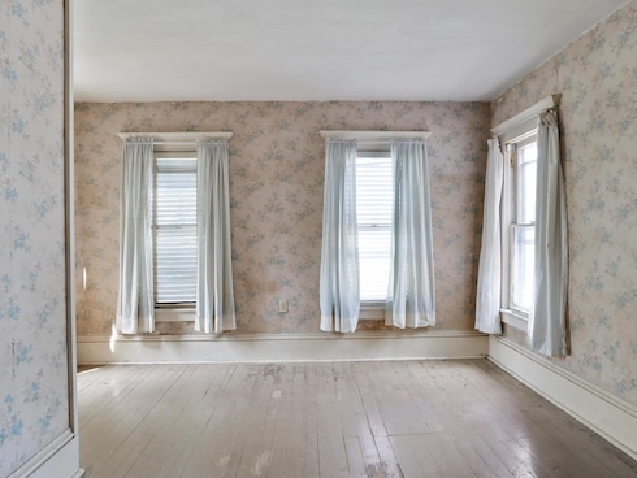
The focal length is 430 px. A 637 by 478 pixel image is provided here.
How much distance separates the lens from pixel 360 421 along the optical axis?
284 cm

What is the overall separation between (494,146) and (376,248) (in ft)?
4.80

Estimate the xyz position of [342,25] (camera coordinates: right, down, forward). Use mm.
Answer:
(149, -1299, 2638)

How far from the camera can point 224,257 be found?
4104 mm

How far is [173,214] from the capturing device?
4220 millimetres

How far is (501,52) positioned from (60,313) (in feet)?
10.6

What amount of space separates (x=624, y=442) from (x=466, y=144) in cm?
285

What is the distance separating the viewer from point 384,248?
423cm

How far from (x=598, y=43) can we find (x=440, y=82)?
4.16 ft

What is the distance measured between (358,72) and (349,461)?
2782 mm

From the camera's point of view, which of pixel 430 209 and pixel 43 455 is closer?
pixel 43 455

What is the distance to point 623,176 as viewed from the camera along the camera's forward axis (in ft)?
7.95

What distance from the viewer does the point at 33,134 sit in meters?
1.99

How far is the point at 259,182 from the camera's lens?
423 centimetres

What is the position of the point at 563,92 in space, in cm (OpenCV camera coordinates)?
(174, -104, 301)

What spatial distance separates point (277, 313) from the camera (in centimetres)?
422

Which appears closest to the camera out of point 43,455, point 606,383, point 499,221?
point 43,455

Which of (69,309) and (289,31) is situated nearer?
(69,309)

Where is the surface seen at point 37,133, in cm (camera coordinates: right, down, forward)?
(-128, -48, 202)

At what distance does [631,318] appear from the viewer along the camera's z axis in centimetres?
236

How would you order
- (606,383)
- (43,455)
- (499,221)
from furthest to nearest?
(499,221), (606,383), (43,455)

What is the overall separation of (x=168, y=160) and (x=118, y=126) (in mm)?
574

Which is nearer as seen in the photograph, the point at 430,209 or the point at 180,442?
the point at 180,442
